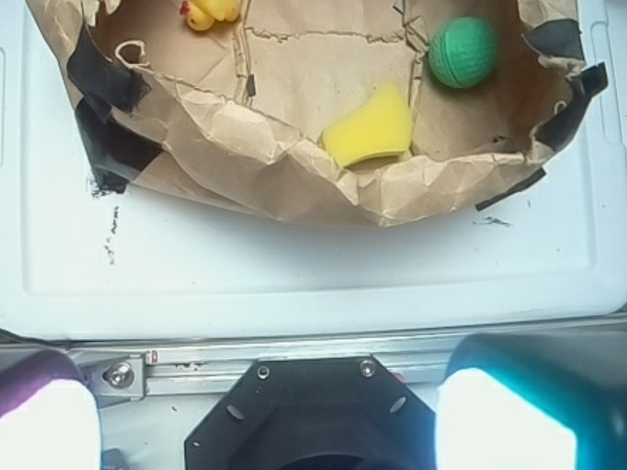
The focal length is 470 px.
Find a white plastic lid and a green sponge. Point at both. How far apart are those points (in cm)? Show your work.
White plastic lid: pixel (319, 279), depth ≈ 28.6 cm
Green sponge: pixel (464, 51), depth ≈ 26.3 cm
Offset across the image ≈ 15.5 cm
Depth offset = 28.6 - 26.3 = 2.3 cm
Straight-line distance = sqrt(offset across the image^2 + depth offset^2) = sqrt(15.5^2 + 2.3^2) = 15.7 cm
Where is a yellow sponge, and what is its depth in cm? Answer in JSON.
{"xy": [375, 129], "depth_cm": 27.1}
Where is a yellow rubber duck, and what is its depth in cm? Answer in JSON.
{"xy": [206, 3], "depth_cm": 28.7}
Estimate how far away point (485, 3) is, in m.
0.281
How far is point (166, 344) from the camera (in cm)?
29.0
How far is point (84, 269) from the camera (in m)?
0.289
